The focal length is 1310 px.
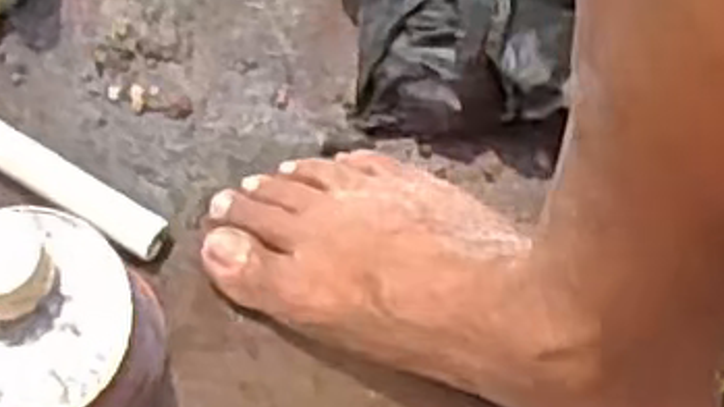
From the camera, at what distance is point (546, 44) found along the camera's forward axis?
635 millimetres

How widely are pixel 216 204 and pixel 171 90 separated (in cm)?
7.4

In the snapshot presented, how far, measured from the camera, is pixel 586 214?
49.4 cm

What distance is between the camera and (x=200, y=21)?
706 millimetres

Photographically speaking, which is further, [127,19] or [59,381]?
[127,19]

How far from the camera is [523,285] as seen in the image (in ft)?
1.82

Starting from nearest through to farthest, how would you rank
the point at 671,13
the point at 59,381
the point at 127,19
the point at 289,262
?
the point at 671,13 < the point at 59,381 < the point at 289,262 < the point at 127,19

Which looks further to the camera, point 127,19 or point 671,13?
point 127,19

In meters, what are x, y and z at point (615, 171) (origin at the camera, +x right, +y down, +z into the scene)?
(0.088, -0.011, 0.456)

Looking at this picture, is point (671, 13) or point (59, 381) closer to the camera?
point (671, 13)

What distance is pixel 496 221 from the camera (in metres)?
0.64

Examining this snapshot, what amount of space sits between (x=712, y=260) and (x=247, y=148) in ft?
0.93

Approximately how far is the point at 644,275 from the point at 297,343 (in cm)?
21.5

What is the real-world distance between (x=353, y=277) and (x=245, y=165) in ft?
0.34

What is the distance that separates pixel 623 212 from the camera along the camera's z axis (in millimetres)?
474

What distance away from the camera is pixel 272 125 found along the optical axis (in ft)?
2.27

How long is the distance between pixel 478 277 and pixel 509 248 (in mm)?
29

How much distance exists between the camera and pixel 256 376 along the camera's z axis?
2.162ft

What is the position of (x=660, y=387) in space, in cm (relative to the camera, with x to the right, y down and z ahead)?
(12.9, 7.9, 56.8)

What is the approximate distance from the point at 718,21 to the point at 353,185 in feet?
1.07

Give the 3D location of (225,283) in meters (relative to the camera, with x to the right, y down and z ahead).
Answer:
(-0.068, 0.040, 0.654)

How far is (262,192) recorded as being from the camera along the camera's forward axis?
665mm

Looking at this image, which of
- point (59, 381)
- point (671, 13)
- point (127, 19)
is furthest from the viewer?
point (127, 19)
